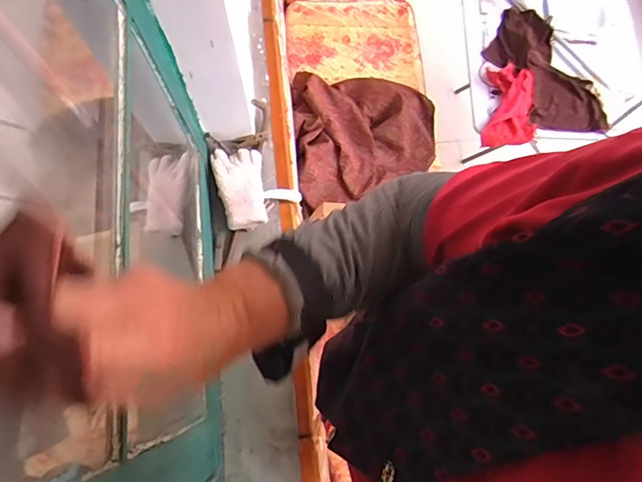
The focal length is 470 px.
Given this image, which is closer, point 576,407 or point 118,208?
point 576,407

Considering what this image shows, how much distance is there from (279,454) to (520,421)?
0.613 metres

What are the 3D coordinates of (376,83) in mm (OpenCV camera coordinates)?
(196, -556, 1642)

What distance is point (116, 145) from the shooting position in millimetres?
443

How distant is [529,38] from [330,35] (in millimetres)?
699

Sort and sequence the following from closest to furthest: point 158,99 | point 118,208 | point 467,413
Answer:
point 467,413, point 118,208, point 158,99

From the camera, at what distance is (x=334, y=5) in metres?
1.805

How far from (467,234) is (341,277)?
10.9cm

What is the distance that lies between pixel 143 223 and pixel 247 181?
0.214 m

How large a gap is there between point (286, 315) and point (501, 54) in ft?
5.024

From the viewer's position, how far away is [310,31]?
5.753 ft

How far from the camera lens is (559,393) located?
234 mm

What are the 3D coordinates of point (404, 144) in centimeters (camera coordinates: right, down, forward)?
(28.9, -33.6, 162.2)

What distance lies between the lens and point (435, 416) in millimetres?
300

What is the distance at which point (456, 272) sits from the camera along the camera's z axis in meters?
0.296

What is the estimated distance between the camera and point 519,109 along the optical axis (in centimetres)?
151.6

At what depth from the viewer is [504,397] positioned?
260 millimetres

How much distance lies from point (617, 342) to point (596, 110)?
5.167 feet

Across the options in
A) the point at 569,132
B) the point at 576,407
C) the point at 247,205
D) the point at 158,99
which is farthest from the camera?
the point at 569,132

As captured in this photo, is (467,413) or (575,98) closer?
(467,413)

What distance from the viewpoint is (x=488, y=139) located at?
1.499 meters

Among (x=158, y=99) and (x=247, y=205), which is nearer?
(x=158, y=99)

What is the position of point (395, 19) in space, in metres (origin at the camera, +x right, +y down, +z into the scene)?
(0.292, -0.870, 1.817)
